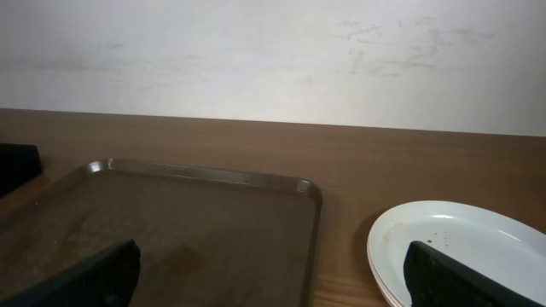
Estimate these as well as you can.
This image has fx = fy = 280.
> find the forward offset of the smeared plate at column 486, row 240 from the fingertips along the approach axis
Tell me briefly.
168 millimeters.
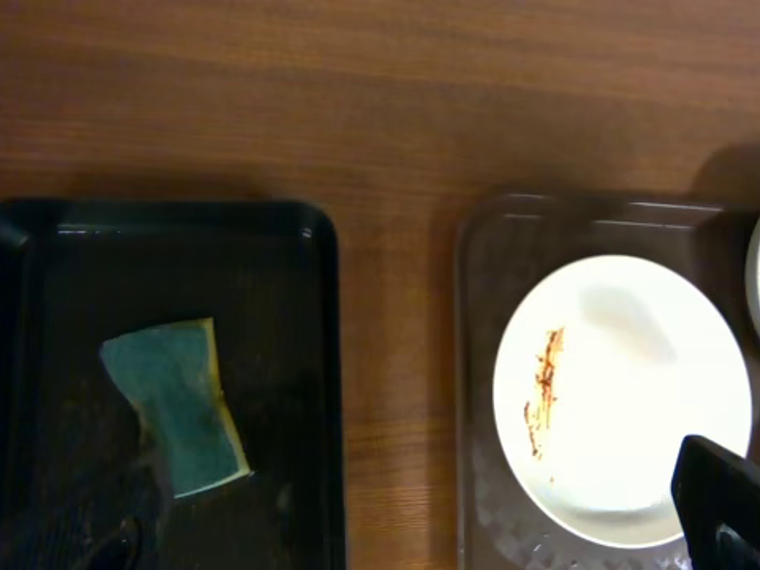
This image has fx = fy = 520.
> find the forward offset of the smeared plate at column 651, row 377 from the fingertips along the approach axis
Tell me briefly.
228 millimeters.
